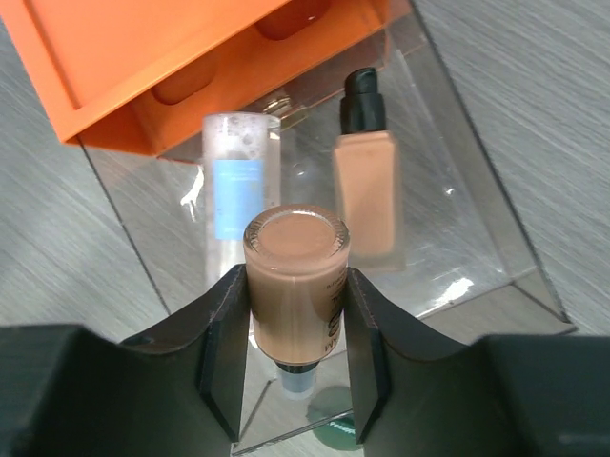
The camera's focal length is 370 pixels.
Question: How much farther forward along the tool axis is the bottle @ (365, 157) than the fingertips (centimetres)? Reply in plain English.
Answer: 5.9 centimeters forward.

Question: How far do the fingertips need to slide left or right to match up with the orange box @ (128, 73) (centimetres)? Reply in plain English.
Answer: About 7.5 centimeters left.

Question: Right or left: which way to slide the gripper toward the bottle @ (365, 157)? Reply in plain English.
Answer: I'd say right.

Question: Guess how far the orange box @ (128, 73) is from the lens. In centimetres, please. Reply in plain English.
Answer: Close to 16.1 centimeters.

